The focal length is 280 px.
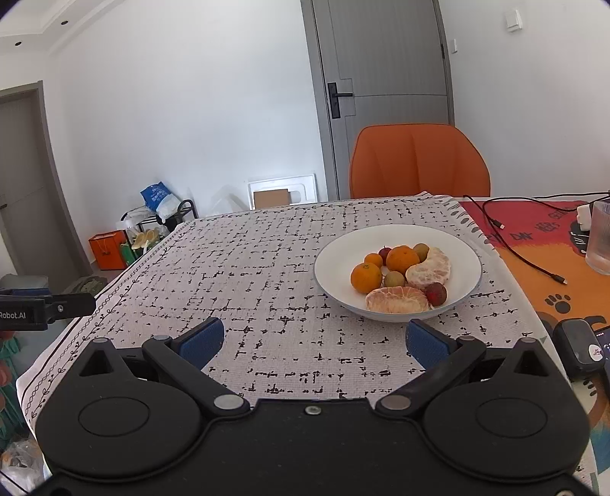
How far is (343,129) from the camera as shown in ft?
5.485

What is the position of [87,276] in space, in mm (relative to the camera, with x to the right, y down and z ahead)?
(-2235, 240, 2158)

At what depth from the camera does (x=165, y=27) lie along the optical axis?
1.357 meters

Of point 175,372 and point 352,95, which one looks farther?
point 352,95

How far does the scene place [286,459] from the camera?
40 mm

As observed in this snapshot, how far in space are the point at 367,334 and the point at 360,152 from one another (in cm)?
66.9

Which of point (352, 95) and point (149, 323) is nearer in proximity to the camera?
point (149, 323)

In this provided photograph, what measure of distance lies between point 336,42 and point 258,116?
2.297 feet

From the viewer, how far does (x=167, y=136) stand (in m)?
1.768

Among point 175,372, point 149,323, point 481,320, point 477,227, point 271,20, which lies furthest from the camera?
point 271,20

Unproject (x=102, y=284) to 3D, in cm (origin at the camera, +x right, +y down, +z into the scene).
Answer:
(-184.3, 27.9, 198.4)

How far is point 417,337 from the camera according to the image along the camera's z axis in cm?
11.0

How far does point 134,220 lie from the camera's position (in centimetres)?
190.1

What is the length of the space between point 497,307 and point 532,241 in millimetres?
228

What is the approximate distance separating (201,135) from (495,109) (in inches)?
71.10

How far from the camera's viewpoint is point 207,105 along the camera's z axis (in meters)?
1.655

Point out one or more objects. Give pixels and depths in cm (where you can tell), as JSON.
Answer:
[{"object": "ribbed glass", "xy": [602, 238]}, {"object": "largest orange", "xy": [402, 260], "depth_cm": 33.6}, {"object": "patterned tablecloth", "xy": [266, 275], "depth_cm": 41.6}, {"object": "small purple fruit", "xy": [384, 253], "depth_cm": 38.0}, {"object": "white plate", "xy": [463, 263], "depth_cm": 32.5}]

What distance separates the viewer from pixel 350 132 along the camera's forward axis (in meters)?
1.673
